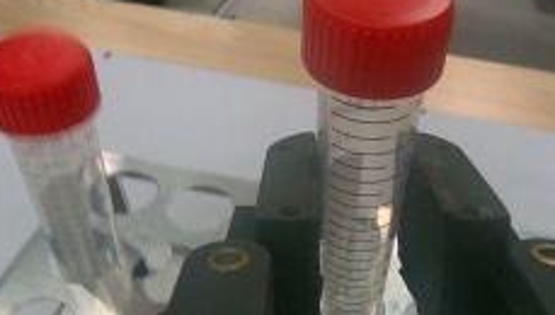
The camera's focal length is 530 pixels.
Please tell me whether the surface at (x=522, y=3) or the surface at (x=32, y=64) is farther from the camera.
The surface at (x=522, y=3)
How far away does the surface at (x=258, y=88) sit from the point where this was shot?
32.2 centimetres
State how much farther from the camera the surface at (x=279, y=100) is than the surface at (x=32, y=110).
21.7 centimetres
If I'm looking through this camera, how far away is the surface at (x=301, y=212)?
7.9 centimetres
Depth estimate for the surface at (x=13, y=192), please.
25.9 centimetres
